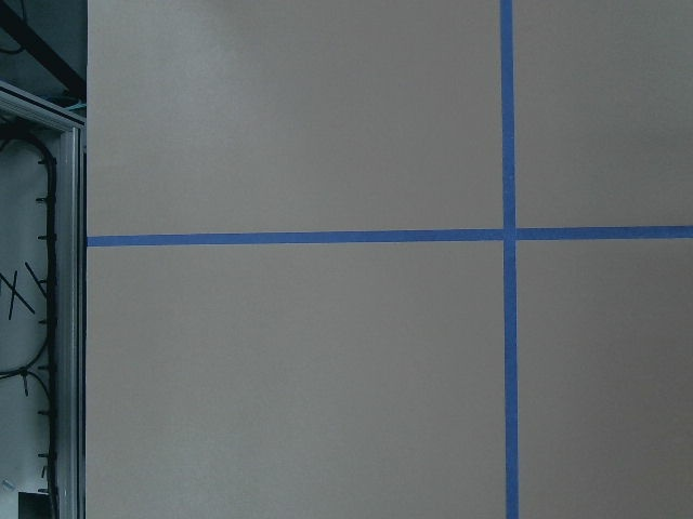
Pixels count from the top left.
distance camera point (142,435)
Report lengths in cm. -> 47.7
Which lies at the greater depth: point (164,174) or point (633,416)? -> point (164,174)
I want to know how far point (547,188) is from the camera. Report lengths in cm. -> 41.6
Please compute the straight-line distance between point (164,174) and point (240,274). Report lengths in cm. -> 12.1
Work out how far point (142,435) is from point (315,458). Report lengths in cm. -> 16.9
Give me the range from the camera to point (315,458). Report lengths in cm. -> 44.7
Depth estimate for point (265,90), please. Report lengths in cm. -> 45.9
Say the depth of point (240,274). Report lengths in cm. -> 46.2
